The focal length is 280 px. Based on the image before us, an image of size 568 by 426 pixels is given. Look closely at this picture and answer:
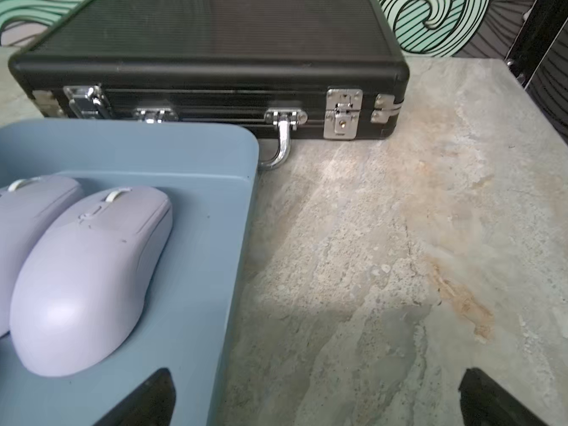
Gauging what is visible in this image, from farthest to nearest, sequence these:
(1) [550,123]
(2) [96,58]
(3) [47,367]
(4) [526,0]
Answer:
(4) [526,0] → (1) [550,123] → (2) [96,58] → (3) [47,367]

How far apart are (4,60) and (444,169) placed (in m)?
0.496

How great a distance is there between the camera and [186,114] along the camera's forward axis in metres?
0.240

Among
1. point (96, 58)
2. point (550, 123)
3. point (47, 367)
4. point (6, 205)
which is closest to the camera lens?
point (47, 367)

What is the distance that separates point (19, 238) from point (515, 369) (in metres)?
0.286

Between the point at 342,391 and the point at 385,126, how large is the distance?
0.198 meters

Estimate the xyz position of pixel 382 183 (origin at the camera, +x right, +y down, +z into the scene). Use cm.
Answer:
(8.4, -2.2, 23.4)

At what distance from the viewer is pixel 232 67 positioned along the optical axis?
0.730 feet

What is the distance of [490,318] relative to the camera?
16.5 cm

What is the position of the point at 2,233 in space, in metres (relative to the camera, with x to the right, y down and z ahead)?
(-0.157, 0.012, 0.176)

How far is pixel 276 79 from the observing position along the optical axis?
22.0 cm

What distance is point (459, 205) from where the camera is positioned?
0.721 feet

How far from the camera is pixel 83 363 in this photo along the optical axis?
0.154 m

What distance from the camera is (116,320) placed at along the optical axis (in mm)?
156

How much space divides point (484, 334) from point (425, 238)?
0.224 feet

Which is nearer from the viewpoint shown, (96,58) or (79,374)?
(79,374)

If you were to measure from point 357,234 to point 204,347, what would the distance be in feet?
0.395

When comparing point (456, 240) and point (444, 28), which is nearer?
point (456, 240)

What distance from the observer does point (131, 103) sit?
0.236 metres

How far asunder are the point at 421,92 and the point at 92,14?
0.337 m

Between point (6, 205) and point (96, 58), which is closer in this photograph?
point (6, 205)

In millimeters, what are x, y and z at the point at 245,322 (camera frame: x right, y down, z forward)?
(-22, 60, 169)

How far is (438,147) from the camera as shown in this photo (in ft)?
0.861
